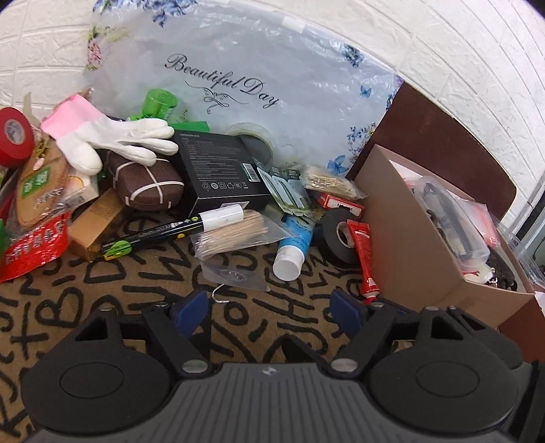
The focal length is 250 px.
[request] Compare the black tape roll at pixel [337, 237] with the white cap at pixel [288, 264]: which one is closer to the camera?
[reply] white cap
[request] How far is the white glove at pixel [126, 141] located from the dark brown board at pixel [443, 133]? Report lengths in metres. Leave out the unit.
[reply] 0.478
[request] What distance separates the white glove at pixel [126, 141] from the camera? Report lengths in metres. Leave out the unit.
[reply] 0.216
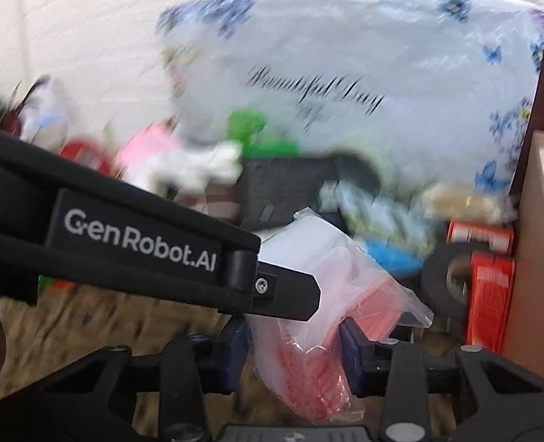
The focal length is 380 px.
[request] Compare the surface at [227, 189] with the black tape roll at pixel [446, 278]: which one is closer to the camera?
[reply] black tape roll at pixel [446, 278]
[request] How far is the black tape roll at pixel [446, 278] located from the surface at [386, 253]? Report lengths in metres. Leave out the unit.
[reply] 0.053
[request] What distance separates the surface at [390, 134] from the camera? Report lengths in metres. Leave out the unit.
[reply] 0.382
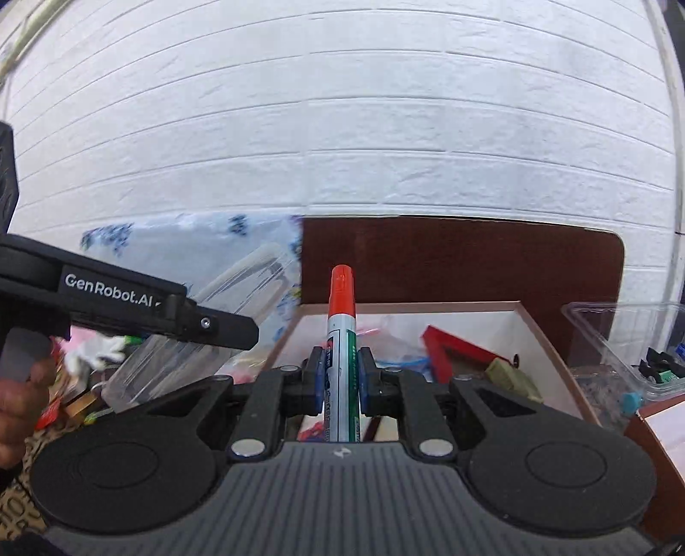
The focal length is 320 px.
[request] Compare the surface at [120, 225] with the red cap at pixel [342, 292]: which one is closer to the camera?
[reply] red cap at pixel [342, 292]
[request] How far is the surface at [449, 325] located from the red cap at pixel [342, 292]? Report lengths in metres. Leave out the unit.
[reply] 0.290
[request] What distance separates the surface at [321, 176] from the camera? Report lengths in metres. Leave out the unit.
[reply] 0.424
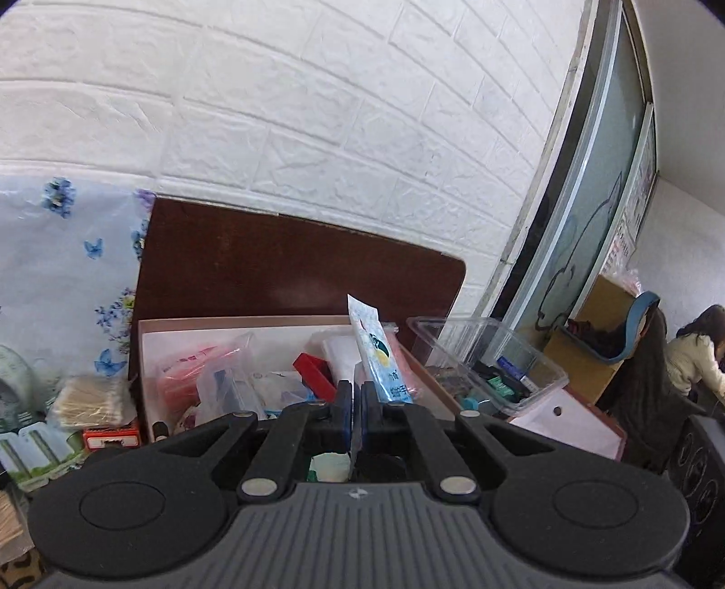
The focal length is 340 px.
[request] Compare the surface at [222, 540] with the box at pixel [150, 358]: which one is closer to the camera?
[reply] surface at [222, 540]
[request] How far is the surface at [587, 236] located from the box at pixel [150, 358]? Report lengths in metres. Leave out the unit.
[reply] 1.321
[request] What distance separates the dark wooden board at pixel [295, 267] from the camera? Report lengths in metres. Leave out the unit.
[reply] 0.368
